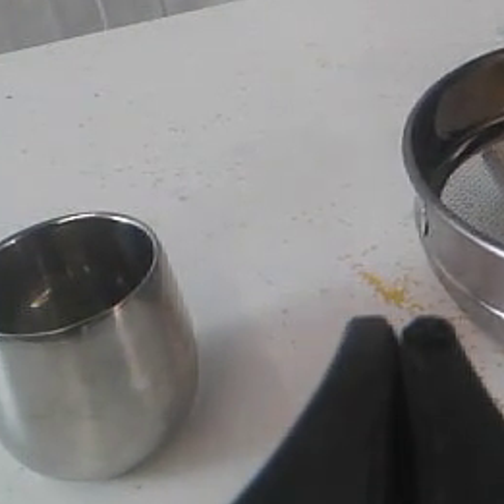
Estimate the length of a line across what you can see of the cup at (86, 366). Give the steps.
True size ≈ 9.4 cm
Endpoints: (39, 223), (123, 474)
Size in pixels = √((123 - 39)² + (474 - 223)²) = 265 px
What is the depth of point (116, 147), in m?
0.552
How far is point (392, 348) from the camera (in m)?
0.106
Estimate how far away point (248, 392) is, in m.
0.373
